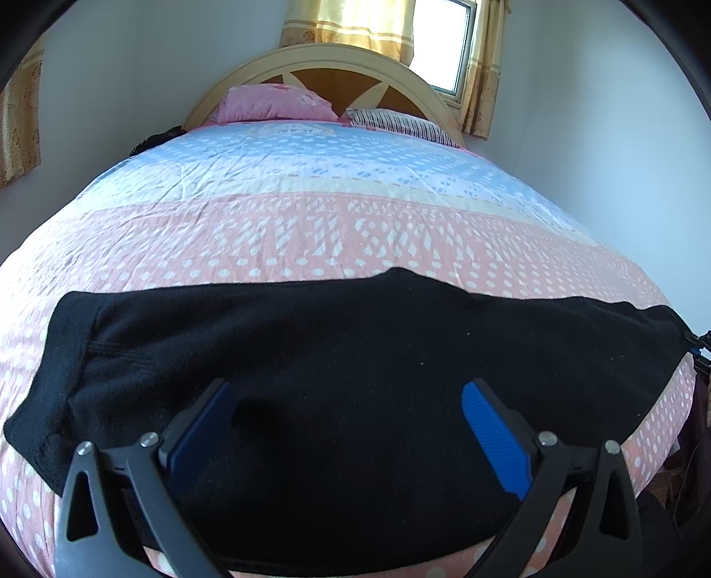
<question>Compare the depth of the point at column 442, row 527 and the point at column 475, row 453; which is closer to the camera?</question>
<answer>point at column 442, row 527</answer>
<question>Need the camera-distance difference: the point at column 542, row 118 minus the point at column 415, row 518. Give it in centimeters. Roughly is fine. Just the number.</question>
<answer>129</answer>
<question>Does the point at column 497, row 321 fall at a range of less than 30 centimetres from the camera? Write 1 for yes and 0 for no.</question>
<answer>1</answer>
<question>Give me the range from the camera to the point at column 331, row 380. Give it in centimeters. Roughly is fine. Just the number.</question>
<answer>13</answer>
